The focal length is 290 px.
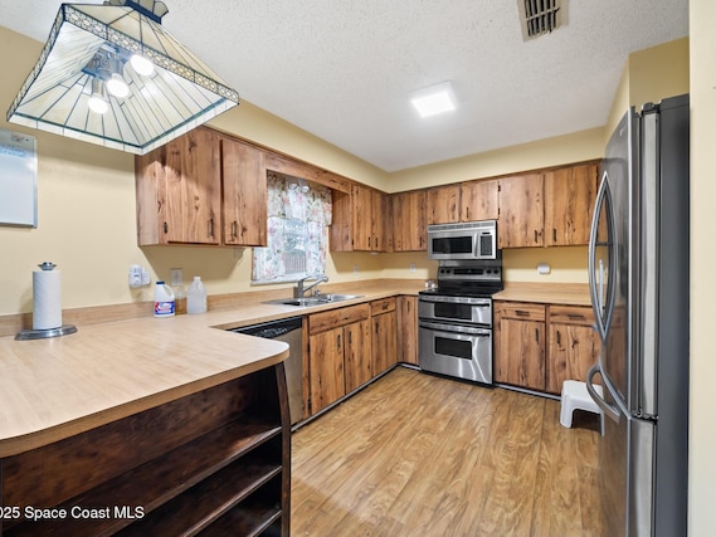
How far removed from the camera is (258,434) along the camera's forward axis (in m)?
1.08

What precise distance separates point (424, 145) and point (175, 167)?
235 cm

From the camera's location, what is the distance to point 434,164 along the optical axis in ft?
12.0

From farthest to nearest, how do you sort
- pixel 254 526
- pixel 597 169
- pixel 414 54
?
pixel 597 169, pixel 414 54, pixel 254 526

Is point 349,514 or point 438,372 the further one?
point 438,372

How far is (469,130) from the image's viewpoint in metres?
2.74

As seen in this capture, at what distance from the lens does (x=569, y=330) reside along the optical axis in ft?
8.12

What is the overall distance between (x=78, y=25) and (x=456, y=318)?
3.07m

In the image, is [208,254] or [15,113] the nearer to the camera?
[15,113]

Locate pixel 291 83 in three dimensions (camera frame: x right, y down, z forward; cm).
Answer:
(-45, -130, 208)

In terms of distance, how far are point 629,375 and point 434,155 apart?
10.0ft

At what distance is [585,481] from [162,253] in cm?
298

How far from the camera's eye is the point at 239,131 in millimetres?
2277

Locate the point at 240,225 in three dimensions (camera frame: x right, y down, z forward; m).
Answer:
(-0.87, -0.33, 2.28)

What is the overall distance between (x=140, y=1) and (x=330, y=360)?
2.27 m

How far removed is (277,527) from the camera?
1100 mm

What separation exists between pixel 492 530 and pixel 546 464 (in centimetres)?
66

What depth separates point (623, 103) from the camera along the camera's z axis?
1849mm

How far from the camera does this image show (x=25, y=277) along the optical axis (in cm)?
161

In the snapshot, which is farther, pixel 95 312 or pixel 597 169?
pixel 597 169

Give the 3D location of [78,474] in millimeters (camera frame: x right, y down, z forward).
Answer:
(-759, 565, 854)

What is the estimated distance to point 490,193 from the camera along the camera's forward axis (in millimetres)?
3202

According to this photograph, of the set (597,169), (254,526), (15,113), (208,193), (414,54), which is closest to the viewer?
(254,526)
